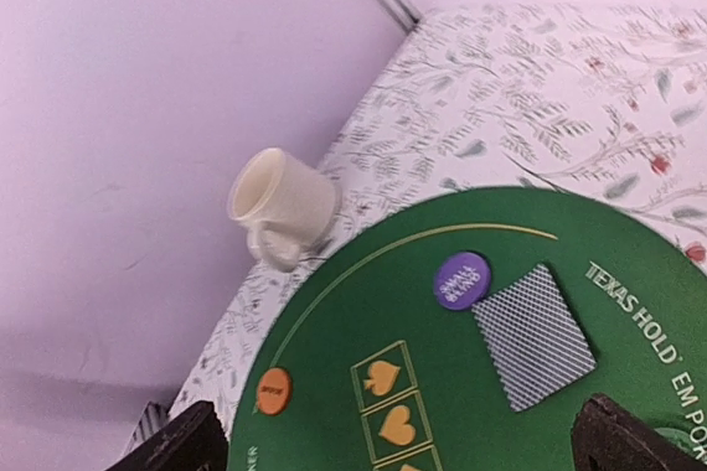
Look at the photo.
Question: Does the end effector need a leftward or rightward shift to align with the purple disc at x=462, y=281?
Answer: right

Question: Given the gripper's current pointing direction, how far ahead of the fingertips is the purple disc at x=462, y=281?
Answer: about 0.202 metres

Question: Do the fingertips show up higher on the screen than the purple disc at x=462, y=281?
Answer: no

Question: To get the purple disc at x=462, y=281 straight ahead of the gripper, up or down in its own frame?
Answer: down

